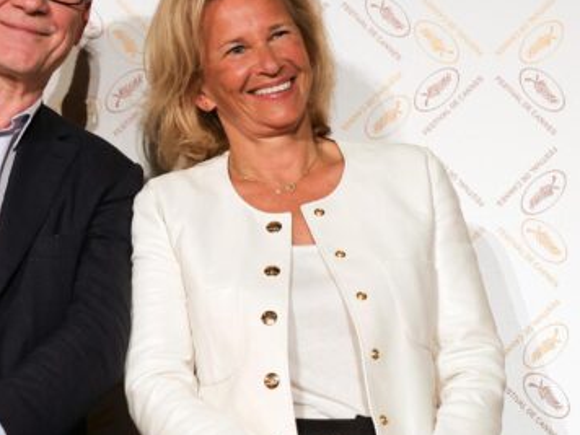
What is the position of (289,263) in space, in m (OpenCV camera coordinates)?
(0.00, 0.09, 2.33)

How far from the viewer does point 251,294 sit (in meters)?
2.31

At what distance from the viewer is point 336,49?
3061mm

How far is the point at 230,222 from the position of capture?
244cm

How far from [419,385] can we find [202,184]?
2.05ft

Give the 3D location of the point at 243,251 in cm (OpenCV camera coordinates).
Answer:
(-9, 7, 238)

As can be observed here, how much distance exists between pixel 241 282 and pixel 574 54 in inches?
48.3

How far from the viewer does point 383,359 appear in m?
2.27

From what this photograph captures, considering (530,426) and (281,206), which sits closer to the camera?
(281,206)

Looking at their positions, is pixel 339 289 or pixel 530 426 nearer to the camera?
pixel 339 289

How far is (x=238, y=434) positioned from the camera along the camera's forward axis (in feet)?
7.06

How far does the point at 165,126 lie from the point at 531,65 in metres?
0.95

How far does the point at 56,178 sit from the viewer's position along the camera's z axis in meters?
2.43

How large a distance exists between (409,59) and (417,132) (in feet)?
0.61

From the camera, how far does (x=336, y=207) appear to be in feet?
8.01

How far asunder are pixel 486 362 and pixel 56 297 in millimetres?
835

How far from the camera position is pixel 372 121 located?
306 cm

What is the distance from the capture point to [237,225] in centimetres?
242

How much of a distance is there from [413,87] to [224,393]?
3.61 feet

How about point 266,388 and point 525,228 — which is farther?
point 525,228

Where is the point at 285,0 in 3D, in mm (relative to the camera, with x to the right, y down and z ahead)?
(-10, -481, 2699)
